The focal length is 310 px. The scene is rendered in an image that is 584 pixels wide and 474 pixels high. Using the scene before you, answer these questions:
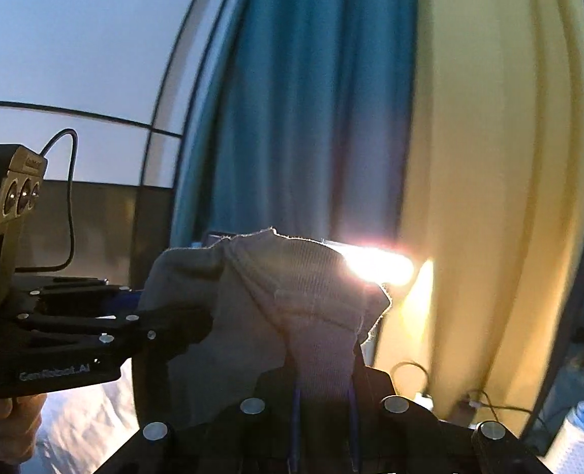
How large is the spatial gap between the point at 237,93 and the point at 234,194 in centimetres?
26.2

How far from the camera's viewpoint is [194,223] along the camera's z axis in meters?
0.734

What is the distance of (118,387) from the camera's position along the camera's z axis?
43.4 centimetres

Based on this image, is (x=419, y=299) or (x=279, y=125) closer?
(x=419, y=299)

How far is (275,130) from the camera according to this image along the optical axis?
713 mm

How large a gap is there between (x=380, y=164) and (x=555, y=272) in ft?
1.153

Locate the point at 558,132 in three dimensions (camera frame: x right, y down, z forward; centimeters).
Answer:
(41.7, -18.4, 34.6)

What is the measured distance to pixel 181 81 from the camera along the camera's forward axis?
637 millimetres

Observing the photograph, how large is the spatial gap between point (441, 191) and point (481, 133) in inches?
4.91

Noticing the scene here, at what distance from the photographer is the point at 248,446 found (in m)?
0.064

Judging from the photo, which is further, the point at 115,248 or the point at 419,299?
the point at 115,248

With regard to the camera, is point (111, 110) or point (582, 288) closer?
point (582, 288)

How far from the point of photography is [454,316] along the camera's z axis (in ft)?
1.594

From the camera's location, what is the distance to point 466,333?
0.483m

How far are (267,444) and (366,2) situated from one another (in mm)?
719

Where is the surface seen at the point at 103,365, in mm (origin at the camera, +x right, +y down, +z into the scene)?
(-80, 51, 106)

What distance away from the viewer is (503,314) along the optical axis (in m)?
0.452

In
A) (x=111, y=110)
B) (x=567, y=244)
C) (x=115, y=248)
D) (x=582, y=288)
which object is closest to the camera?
(x=567, y=244)

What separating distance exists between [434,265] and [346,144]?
27.6 cm

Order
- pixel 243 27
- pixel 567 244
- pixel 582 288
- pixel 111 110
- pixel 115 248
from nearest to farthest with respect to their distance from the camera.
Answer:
pixel 567 244 → pixel 582 288 → pixel 111 110 → pixel 115 248 → pixel 243 27

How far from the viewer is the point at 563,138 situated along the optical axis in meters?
0.339

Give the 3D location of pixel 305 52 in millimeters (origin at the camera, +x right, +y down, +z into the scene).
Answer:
(20, -424, 629)

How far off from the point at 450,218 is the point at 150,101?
24.73 inches
